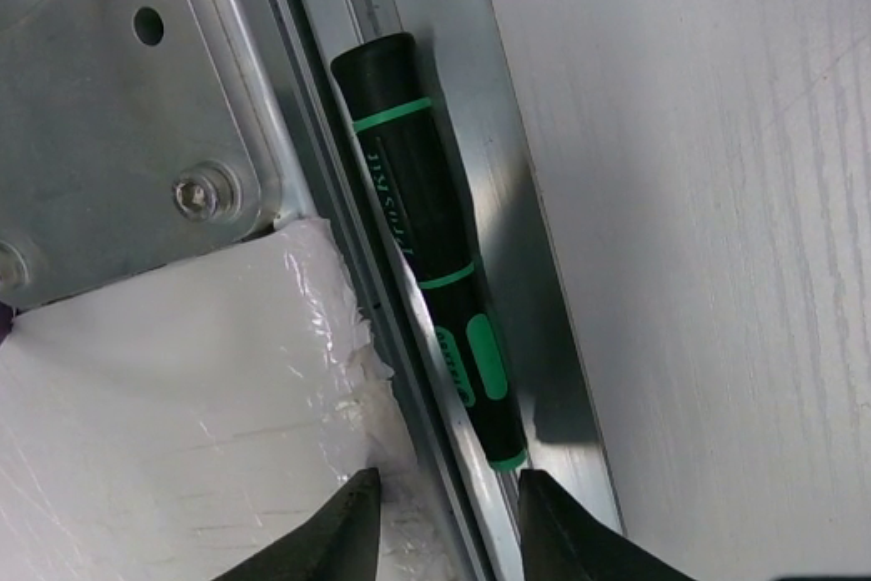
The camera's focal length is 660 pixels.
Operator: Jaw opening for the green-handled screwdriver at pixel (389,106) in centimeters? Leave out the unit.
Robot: 1.4
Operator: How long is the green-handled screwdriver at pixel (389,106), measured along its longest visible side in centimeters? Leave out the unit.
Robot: 9.3
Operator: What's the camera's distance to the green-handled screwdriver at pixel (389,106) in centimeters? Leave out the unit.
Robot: 12.5
